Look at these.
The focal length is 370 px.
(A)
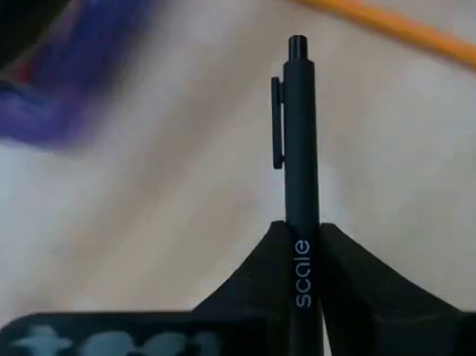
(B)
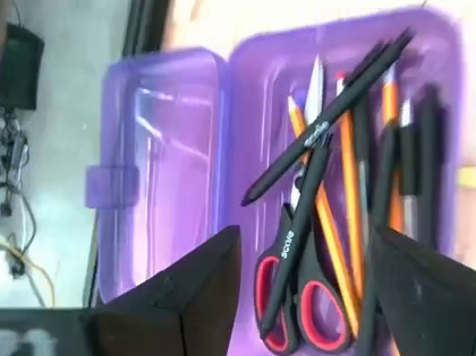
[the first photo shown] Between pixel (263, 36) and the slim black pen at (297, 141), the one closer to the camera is the slim black pen at (297, 141).
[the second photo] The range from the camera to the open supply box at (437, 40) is 6.5 inches.
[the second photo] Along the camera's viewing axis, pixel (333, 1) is 8.8 inches out.
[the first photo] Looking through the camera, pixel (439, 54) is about 5.5 inches away.
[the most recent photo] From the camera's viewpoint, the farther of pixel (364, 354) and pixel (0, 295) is pixel (0, 295).
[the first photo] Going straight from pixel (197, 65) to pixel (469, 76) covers 4.9 inches.
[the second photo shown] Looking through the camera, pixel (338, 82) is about 8.4 inches away.
